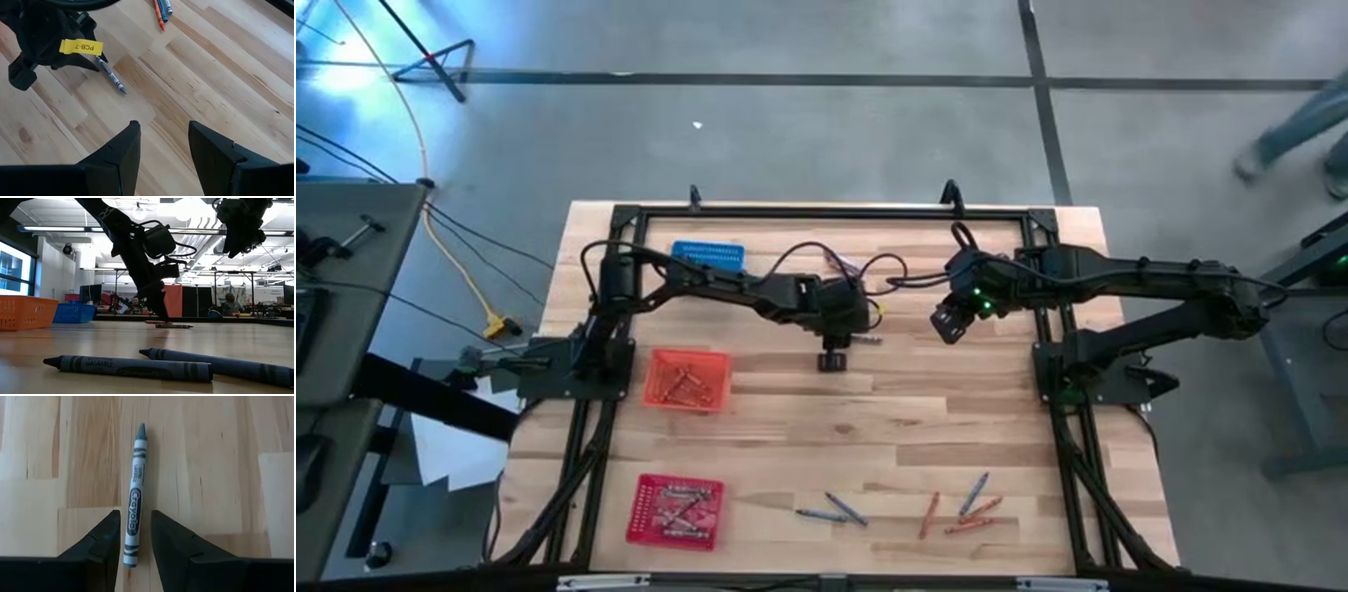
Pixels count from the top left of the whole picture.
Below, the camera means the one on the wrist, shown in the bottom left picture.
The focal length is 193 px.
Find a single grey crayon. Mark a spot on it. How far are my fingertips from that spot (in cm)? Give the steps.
Where the fingertips would meet: at (137, 520), depth ≈ 11.0 cm
Single grey crayon: at (134, 497), depth ≈ 11.9 cm
Ahead = object depth − fingertip depth = 11.9 − 11.0 = 0.9 cm
Right of the fingertips ≈ -0.1 cm
Down from the fingertips ≈ -1.3 cm
Distance = √(ahead² + right² + down²) = √(0.9² + (-0.1)² + (-1.3)²) = 1.6 cm
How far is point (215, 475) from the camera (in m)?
0.122
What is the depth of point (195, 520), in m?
0.119
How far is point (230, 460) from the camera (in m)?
0.122
